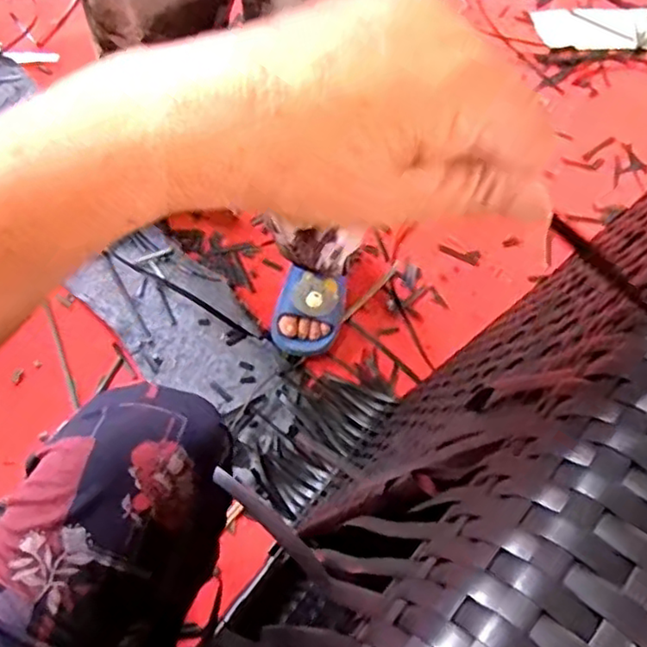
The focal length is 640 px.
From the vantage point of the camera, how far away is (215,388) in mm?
902

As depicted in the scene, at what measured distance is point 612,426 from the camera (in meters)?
0.23

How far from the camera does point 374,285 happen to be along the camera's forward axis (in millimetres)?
1002

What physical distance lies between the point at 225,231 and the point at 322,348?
0.24m

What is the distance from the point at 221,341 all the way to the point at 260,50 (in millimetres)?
775

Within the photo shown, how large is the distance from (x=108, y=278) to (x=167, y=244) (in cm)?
10.6

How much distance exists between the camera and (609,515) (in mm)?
209

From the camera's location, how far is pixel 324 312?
3.063 feet

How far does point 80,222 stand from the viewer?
0.579 feet

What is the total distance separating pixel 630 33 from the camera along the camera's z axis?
52.22 inches

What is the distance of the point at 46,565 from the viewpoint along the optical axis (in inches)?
13.90

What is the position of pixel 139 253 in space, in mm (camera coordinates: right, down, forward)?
(-291, -109, 951)

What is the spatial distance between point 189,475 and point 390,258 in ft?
2.32

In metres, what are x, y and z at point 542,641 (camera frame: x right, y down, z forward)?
(0.054, 0.083, 0.192)

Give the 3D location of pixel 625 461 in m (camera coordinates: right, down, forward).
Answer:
(0.085, 0.040, 0.218)

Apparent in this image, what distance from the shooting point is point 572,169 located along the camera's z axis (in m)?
1.15
